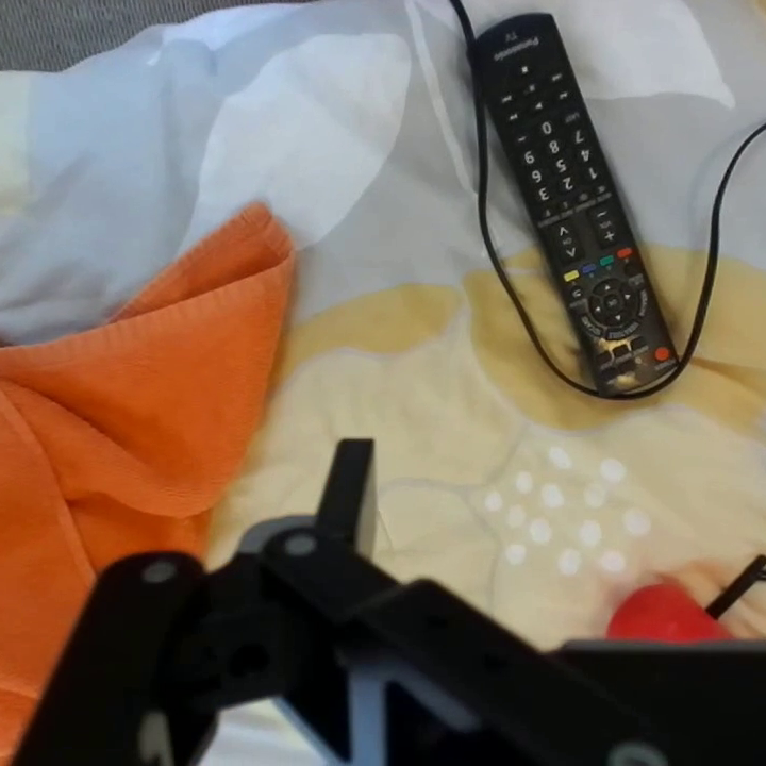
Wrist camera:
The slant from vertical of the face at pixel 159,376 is 89°.
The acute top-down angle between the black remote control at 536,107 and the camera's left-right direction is 67°.
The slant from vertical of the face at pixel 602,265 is 88°.
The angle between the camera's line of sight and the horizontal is 77°.
